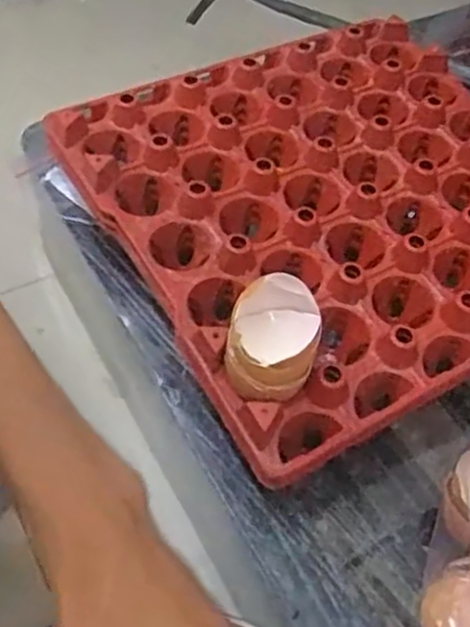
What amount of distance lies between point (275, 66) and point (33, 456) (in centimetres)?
37.1

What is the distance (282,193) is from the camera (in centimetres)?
44.7

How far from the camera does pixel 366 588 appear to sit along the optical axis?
1.181 feet

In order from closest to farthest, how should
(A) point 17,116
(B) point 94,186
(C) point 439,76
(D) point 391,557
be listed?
(D) point 391,557, (B) point 94,186, (C) point 439,76, (A) point 17,116

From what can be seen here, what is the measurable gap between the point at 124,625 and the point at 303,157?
0.318m

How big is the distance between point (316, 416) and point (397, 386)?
0.158 feet

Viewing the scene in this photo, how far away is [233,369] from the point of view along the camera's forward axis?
0.350 m

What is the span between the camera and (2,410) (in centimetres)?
26.0

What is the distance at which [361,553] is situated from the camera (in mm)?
370

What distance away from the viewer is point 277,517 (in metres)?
0.382

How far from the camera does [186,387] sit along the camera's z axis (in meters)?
0.426

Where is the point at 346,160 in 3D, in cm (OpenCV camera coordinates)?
(7.5, -10.3, 47.3)

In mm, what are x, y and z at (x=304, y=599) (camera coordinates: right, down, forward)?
(34, 139, 357)

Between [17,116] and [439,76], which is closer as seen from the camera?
[439,76]

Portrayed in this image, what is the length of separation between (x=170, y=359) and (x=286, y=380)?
0.115 metres

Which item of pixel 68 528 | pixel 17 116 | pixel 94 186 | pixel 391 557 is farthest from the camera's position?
pixel 17 116

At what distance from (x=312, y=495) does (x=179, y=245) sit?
0.164m

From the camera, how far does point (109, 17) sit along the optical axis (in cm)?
89.4

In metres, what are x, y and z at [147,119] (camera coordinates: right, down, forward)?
(-0.059, -0.132, 0.487)

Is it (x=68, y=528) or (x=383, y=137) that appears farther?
(x=383, y=137)

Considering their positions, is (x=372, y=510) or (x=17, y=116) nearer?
(x=372, y=510)

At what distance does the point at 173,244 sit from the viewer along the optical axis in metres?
0.437

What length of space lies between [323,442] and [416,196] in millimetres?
180
